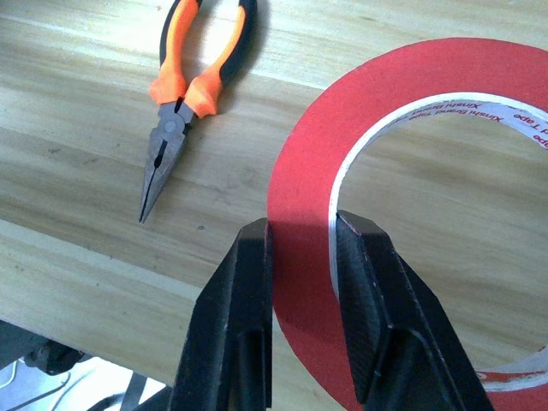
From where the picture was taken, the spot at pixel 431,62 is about 3.9 inches away.
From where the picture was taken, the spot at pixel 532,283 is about 7.1 inches away.
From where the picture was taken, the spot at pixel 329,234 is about 3.6 inches away.
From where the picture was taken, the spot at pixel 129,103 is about 8.8 inches away.
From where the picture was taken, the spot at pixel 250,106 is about 8.4 inches away.
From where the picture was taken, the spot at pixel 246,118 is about 8.4 inches away.
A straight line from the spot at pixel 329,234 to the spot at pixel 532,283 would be 6.2 inches long.
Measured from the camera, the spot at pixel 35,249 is 8.4 inches away.
